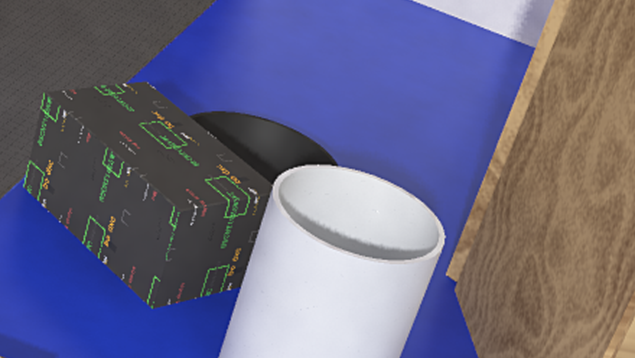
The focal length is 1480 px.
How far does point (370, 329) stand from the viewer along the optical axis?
0.714m

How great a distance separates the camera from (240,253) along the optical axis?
2.707 feet

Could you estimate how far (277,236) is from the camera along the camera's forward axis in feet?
2.330

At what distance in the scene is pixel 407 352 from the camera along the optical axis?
835mm

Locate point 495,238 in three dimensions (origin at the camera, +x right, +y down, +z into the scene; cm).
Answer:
(10.4, 3.5, 86.2)

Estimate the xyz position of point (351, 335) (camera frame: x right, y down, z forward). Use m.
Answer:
(0.016, 0.076, 0.712)

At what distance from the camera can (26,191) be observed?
86.8cm

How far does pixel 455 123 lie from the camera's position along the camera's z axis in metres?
1.135

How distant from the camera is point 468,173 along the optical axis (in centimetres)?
106.3

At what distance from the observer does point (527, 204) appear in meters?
0.826

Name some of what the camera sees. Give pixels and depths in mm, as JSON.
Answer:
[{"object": "box", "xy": [146, 191], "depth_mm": 788}, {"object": "mug", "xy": [328, 300], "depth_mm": 703}]
